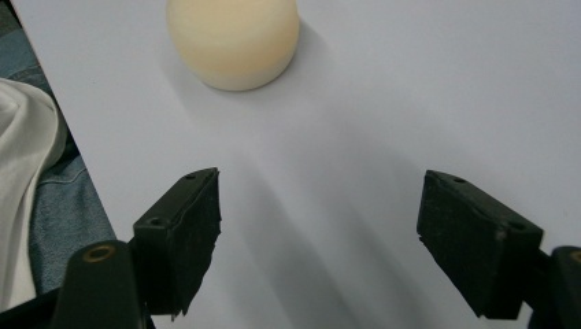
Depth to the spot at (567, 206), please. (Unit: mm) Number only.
124
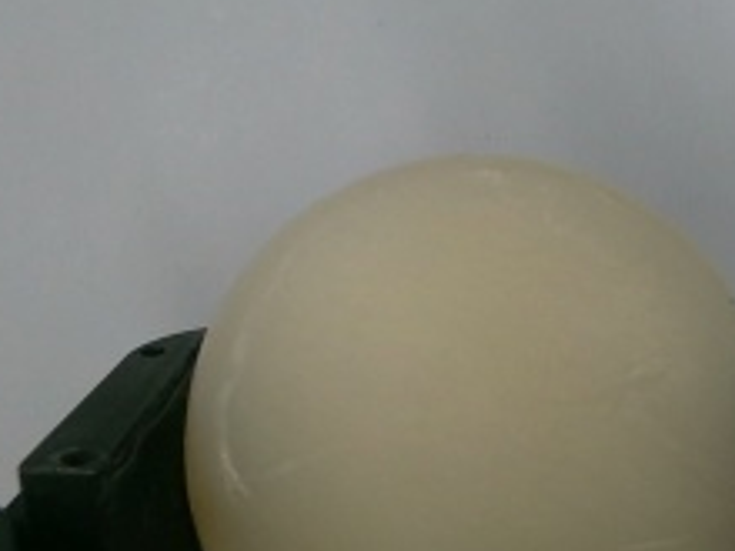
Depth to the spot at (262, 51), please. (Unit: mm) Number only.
135
